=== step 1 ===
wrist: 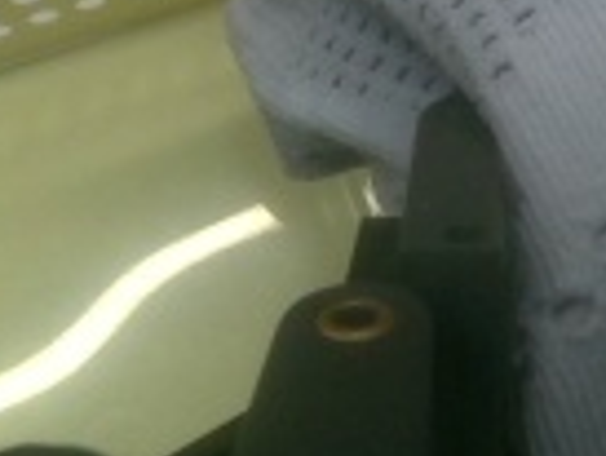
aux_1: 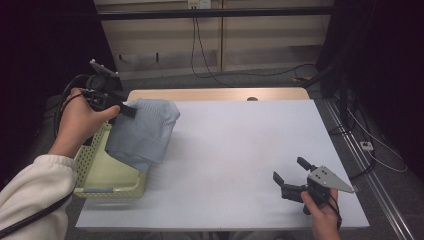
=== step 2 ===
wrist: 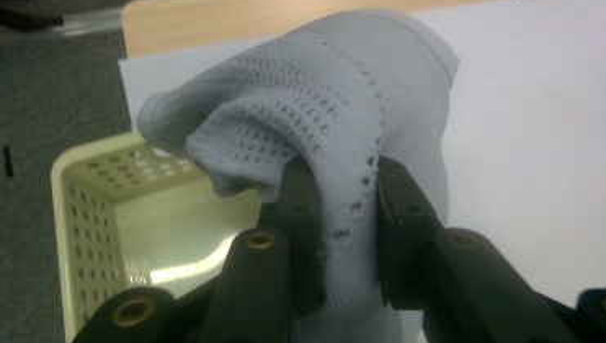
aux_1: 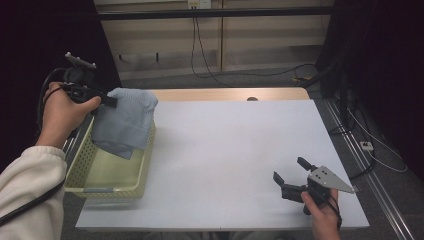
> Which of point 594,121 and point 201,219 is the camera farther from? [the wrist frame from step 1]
point 201,219
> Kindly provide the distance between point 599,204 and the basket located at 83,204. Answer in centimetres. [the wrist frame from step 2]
50.4 cm
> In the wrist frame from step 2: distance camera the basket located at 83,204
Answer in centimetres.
27.3 cm
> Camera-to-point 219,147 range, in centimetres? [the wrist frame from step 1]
33.6 cm
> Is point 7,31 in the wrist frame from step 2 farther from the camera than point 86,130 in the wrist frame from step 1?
yes
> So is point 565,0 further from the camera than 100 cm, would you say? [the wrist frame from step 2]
no
